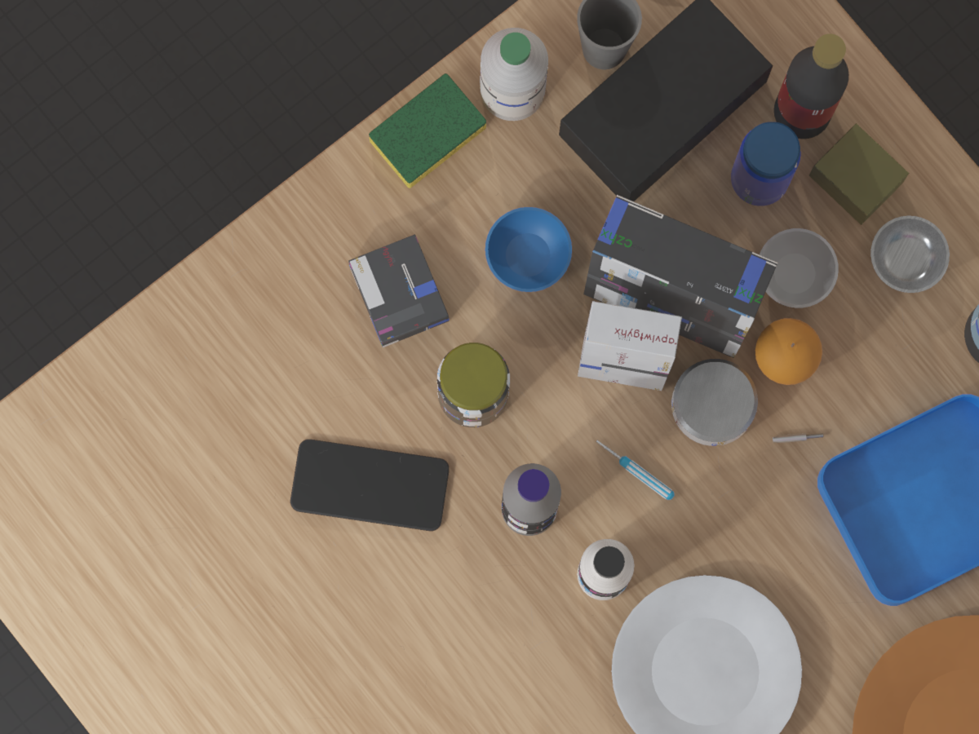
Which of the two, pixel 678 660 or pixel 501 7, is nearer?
pixel 678 660

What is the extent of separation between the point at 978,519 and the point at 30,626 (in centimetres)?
95.7

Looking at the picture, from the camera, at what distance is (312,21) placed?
3887 mm

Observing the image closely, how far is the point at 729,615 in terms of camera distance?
296.7cm

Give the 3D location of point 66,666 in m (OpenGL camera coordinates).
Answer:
(-0.422, -0.299, -2.959)

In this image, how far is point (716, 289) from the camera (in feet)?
9.24

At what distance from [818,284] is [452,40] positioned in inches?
39.44

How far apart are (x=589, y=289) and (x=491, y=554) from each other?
0.28 meters

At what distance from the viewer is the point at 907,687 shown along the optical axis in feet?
9.70

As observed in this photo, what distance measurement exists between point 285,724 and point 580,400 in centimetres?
44.1

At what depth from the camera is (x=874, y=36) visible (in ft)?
12.77

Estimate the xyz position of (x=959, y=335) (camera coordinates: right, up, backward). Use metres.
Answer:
(0.479, 0.032, -3.025)

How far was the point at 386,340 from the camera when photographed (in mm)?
2988

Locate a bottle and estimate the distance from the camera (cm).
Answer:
(530, 499), 281.3 cm

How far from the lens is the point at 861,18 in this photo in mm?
3895

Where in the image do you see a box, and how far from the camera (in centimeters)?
(678, 275), 282.0 centimeters

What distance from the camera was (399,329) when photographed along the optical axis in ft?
9.81

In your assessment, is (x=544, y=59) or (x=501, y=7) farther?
(x=501, y=7)
